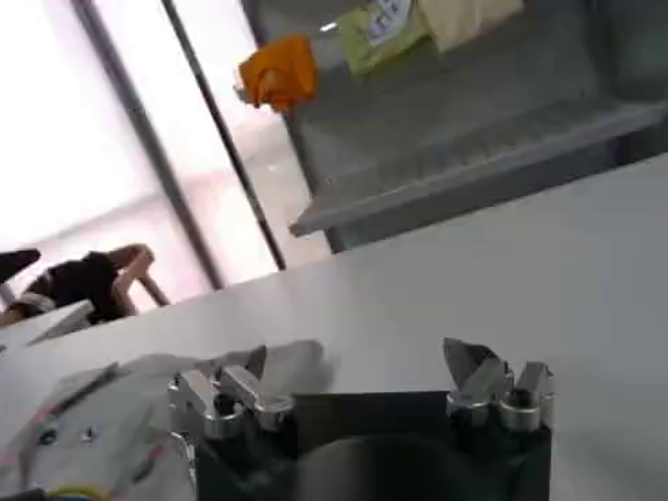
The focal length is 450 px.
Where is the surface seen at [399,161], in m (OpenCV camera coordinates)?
(0.206, -0.279, 1.417)

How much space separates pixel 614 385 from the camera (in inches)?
9.29

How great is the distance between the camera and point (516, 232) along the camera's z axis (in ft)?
1.552

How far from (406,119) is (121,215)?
141.3 centimetres

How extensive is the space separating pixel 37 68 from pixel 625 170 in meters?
2.226

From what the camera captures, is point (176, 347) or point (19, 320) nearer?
point (176, 347)

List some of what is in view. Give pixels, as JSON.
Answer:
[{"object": "shirt", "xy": [83, 432]}]

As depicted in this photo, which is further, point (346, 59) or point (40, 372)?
point (346, 59)

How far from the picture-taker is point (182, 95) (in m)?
1.800

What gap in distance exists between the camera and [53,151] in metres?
2.063

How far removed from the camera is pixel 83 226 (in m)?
2.181

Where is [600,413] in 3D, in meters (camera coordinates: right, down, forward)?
(0.137, 0.083, 0.224)

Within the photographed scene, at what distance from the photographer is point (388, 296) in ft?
1.470

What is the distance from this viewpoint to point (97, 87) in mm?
1899

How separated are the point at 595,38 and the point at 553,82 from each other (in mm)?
144

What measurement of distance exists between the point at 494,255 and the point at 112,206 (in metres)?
2.046

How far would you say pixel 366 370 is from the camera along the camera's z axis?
0.342m

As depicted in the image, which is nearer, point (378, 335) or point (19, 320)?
point (378, 335)
